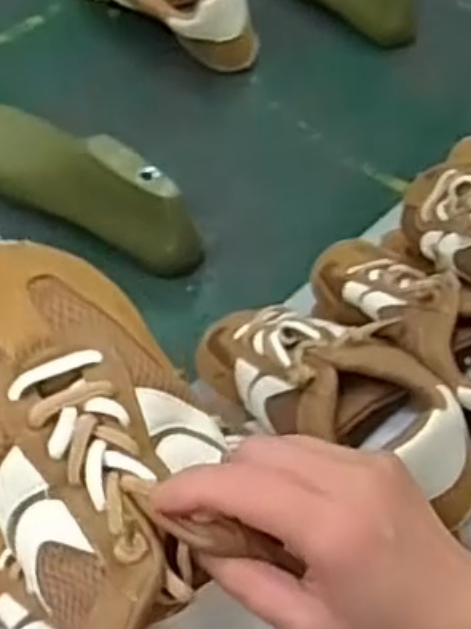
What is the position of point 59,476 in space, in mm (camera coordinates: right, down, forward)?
(-63, 59, 334)

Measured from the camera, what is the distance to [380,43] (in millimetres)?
937

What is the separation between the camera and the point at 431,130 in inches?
33.76

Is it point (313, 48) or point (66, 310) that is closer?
point (66, 310)

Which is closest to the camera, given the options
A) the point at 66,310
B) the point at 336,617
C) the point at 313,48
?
the point at 336,617

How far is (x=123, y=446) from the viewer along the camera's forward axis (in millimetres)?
338

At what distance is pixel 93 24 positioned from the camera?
952 mm

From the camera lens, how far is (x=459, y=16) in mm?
939

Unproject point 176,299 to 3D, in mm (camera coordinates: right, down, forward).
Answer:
(-45, -10, 735)

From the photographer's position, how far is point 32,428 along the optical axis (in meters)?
0.335

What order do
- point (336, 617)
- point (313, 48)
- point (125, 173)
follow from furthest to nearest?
point (313, 48)
point (125, 173)
point (336, 617)

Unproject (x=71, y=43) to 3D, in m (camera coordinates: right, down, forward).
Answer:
(-0.152, -0.251, 0.941)

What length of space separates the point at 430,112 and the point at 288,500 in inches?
25.65

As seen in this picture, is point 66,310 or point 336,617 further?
point 66,310

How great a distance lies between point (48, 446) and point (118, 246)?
1.401 ft

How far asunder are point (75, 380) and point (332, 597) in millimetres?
125

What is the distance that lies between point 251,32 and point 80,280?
0.605 m

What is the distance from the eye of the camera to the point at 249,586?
31.7cm

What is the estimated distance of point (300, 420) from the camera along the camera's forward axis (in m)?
0.515

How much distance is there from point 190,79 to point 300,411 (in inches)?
19.08

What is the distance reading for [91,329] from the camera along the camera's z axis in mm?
359

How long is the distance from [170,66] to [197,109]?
2.78 inches
